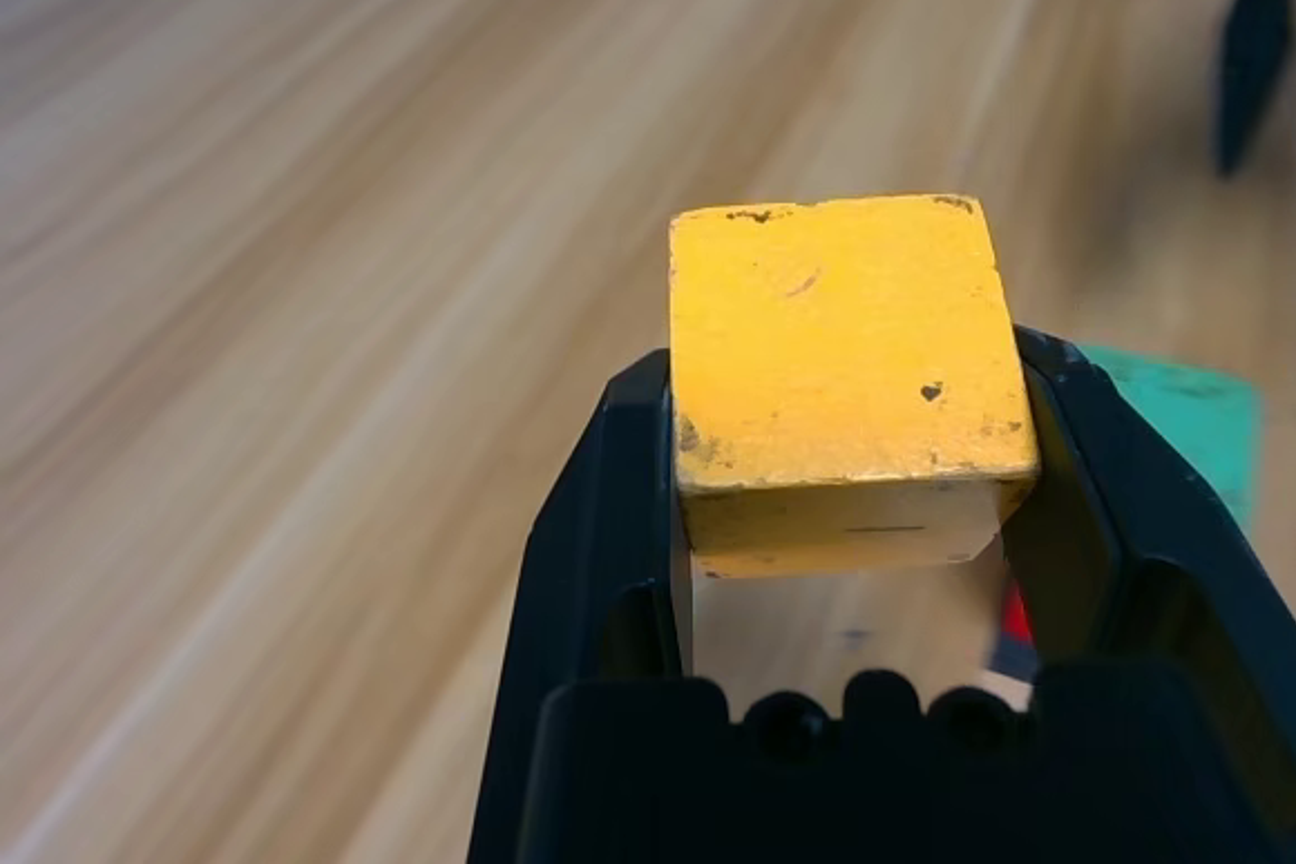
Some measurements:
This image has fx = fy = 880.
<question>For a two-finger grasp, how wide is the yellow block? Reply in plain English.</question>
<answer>A grasp on the yellow block requires a jaw opening of about 0.041 m.</answer>
